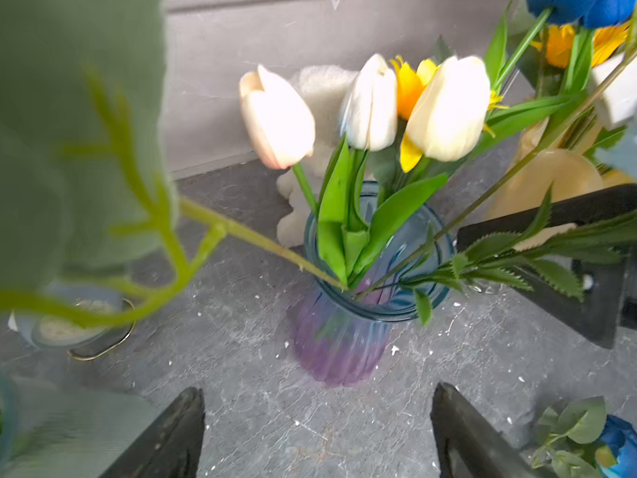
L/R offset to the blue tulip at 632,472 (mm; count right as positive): +295
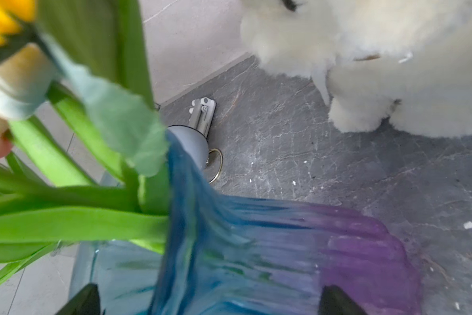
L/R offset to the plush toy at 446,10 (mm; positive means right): +84
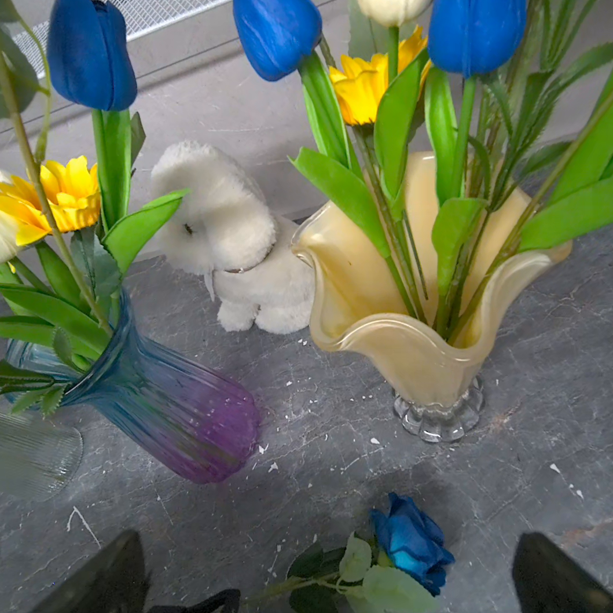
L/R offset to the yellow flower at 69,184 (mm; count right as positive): -160
